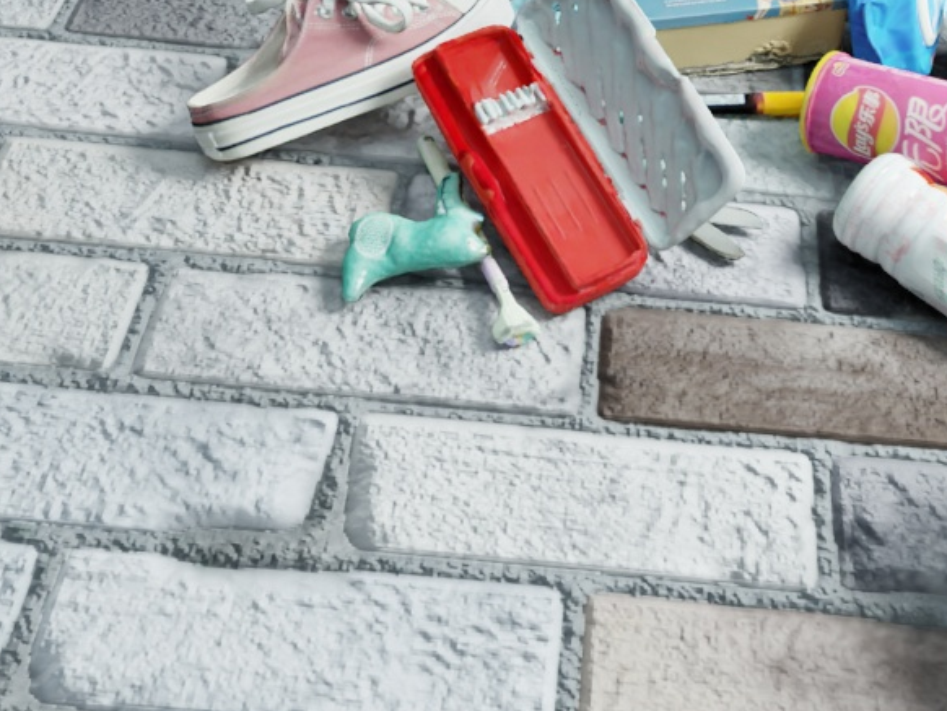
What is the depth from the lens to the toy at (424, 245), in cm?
91.7
